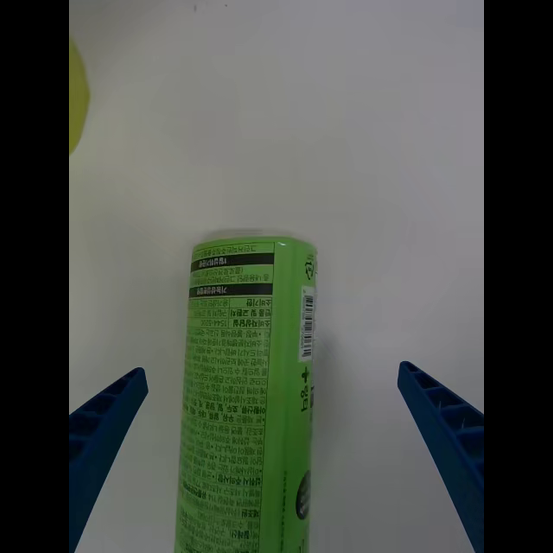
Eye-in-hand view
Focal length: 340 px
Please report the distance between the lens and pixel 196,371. 14.9 centimetres
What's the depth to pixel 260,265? 14.5 centimetres
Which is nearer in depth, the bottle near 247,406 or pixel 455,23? the bottle near 247,406
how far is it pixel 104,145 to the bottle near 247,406 18.7 centimetres
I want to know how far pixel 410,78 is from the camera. 21.8 centimetres
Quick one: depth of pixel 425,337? 19.4 centimetres
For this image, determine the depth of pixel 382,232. 20.4 centimetres
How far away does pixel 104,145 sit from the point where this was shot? 21.7 centimetres
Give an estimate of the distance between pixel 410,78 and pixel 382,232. 10.6 centimetres
